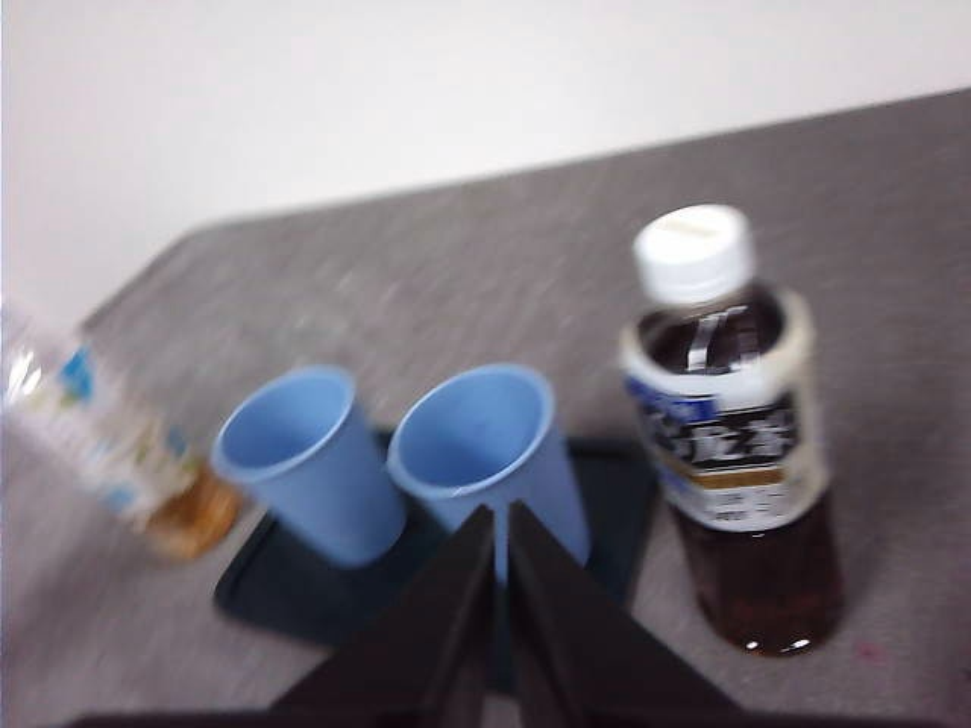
Quick one: fingertip distance to the oolong bottle at (x=735, y=434)?
a. 0.269 m b. 0.131 m
b. 0.131 m
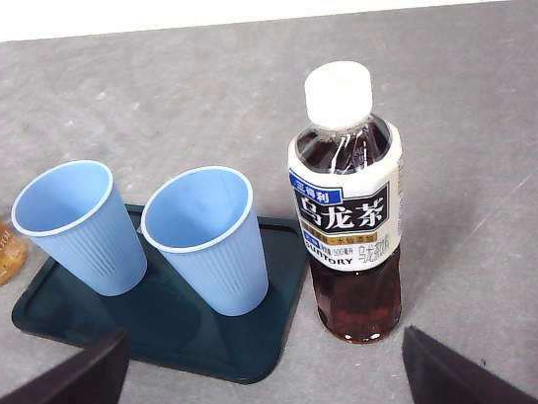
Quick one: fingertip distance to the tray at (x=153, y=332)?
a. 0.284 m b. 0.180 m
a. 0.284 m
